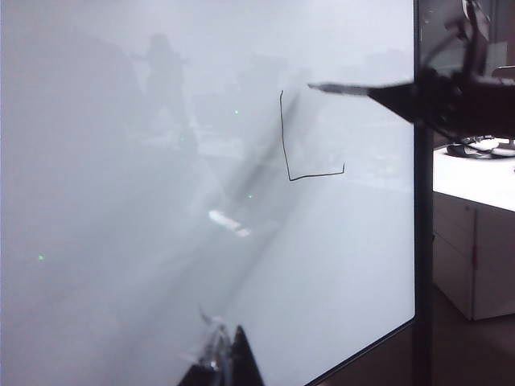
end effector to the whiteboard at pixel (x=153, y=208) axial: 31.8 cm
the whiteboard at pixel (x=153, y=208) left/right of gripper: left
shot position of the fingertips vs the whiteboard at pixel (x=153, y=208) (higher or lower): lower
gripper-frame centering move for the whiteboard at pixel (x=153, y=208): left: 13.0 cm, then down: 15.4 cm
